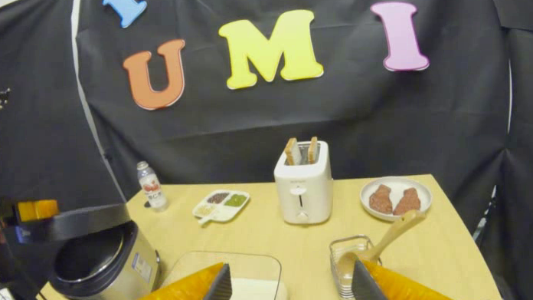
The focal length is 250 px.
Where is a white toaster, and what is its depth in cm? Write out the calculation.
Location: (302, 180)
Edges: (277, 186), (331, 180)
Size in pixels = sqrt((331 - 277)^2 + (186 - 180)^2) = 54 px
Actual size: about 12.9 cm
Depth = focal length * actual size / size in pixels = 250 * 12.9 / 54 = 59.7 cm
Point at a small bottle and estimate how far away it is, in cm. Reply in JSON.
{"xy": [146, 175], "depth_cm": 71.7}
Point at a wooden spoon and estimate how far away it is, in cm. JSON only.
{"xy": [408, 221], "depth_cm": 31.6}
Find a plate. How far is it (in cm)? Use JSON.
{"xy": [397, 182], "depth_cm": 68.9}
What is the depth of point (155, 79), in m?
0.838
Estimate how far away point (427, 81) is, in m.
0.715
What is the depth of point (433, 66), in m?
0.686
